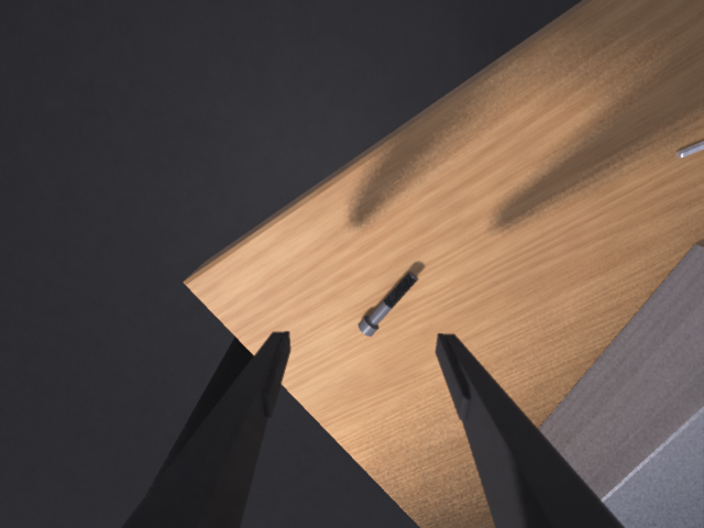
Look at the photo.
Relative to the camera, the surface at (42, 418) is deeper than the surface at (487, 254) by 1.297 metres.
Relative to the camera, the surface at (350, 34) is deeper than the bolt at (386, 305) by 0.710 metres.
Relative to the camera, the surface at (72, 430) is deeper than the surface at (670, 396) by 1.340 metres.
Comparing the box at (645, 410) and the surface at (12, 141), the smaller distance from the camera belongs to the box at (645, 410).
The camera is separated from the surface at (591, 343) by 0.172 metres.
